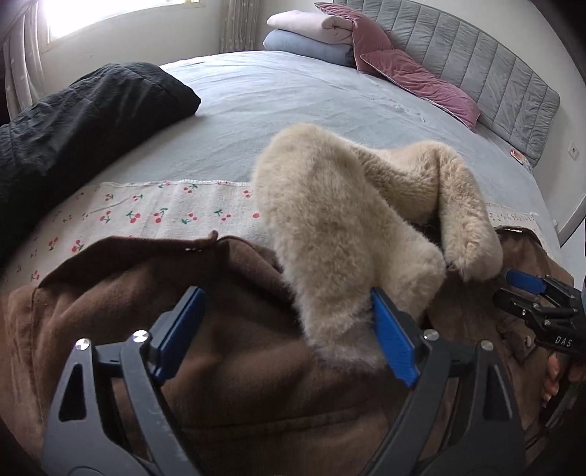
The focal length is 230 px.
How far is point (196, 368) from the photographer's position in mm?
84

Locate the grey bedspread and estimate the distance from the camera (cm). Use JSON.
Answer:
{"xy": [293, 107], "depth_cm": 35.0}

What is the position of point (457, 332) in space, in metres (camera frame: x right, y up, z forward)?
(0.121, -0.071, 0.111)

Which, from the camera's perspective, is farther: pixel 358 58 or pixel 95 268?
pixel 358 58

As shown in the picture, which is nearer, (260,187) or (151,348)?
(151,348)

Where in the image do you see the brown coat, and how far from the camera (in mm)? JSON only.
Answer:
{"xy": [219, 384], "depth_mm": 81}

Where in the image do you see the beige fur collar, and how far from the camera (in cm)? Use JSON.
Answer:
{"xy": [348, 233], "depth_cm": 10.5}

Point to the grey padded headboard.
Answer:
(494,76)

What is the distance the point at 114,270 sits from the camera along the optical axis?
0.106 m

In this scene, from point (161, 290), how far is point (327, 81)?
0.645 m

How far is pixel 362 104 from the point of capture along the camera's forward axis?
42.8 centimetres

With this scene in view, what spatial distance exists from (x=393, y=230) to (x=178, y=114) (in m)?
0.326

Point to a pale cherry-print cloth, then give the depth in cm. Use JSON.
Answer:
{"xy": [153, 208], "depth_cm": 17.4}

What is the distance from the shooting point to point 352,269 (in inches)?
3.94

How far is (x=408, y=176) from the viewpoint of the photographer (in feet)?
0.517

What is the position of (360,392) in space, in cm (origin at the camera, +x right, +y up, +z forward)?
(3.8, -7.9, 8.6)

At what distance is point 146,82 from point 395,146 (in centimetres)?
39.8

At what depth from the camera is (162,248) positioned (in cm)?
11.5

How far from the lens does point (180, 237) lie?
16.0 cm

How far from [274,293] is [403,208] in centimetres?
11.7

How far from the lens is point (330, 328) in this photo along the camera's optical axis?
0.304ft

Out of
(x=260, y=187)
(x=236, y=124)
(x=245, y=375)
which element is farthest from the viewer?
(x=236, y=124)

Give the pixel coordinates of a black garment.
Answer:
(84,113)
